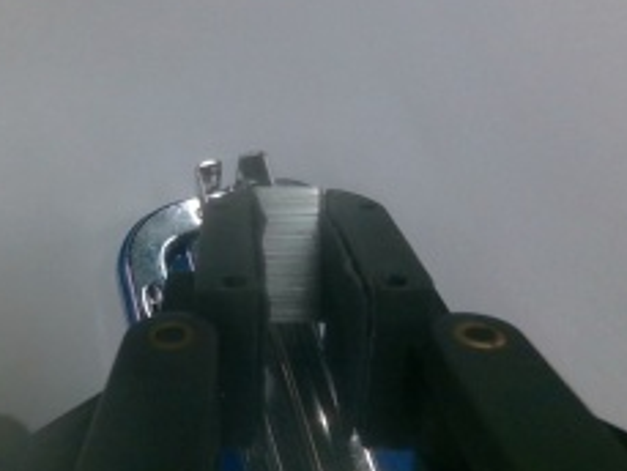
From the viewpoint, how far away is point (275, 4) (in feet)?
0.618

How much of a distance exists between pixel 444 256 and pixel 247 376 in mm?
101

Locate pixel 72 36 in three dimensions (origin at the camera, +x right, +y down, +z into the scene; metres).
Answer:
(-0.074, -0.061, 0.173)

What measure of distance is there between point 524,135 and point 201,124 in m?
0.095

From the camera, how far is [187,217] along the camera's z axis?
13.8 centimetres

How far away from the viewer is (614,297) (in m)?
0.169

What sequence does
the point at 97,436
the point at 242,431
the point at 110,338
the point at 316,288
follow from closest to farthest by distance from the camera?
the point at 97,436
the point at 242,431
the point at 316,288
the point at 110,338

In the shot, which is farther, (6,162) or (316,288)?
(6,162)

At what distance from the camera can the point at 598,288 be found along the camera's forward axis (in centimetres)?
16.9

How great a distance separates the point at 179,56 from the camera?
0.577 feet

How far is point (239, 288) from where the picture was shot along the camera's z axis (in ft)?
0.245

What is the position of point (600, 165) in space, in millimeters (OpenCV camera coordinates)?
(82, -21, 183)

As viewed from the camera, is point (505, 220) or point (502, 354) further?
point (505, 220)

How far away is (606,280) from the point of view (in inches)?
6.69

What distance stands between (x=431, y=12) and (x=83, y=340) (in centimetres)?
14.7

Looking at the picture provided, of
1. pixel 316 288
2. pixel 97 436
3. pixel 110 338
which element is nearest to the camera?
pixel 97 436

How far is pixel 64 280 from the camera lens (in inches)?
5.74

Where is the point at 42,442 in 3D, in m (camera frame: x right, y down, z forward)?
(-0.029, 0.022, 0.061)

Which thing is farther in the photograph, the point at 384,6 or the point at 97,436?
the point at 384,6

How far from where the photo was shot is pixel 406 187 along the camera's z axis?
0.561ft

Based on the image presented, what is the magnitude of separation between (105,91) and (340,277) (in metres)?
0.114
